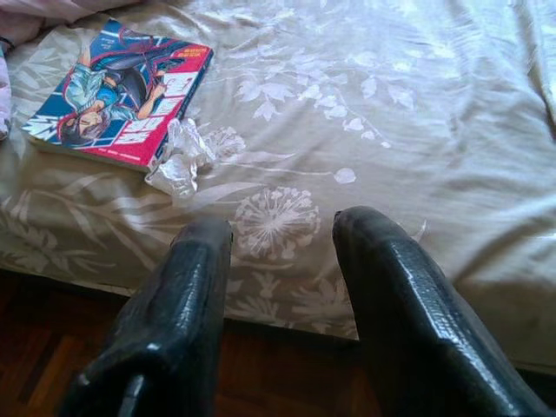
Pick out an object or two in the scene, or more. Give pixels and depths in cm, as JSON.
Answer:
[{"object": "crumpled wrapper", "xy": [180, 158], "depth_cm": 40.0}]

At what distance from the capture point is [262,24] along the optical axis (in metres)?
0.537

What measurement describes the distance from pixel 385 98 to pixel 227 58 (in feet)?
0.742

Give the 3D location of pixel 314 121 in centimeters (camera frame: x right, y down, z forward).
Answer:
(4.7, -10.4, 43.6)

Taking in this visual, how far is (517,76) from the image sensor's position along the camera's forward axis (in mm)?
474

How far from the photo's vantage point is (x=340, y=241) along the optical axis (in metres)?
0.098

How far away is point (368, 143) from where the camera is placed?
0.418 m

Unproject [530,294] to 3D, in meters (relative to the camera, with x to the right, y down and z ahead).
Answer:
(0.254, 0.090, 0.347)

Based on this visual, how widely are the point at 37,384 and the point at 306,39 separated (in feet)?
2.716

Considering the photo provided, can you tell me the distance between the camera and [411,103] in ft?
1.482

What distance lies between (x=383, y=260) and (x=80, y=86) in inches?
19.11

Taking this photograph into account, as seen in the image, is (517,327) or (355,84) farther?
(355,84)

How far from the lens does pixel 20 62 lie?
47.3 cm

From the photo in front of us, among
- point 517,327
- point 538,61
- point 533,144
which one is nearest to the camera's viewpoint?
point 517,327

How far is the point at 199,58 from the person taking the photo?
0.483 metres

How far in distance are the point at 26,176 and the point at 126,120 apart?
0.432ft

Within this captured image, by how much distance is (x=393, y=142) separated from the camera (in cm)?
41.9

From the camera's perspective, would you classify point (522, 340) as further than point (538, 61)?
No
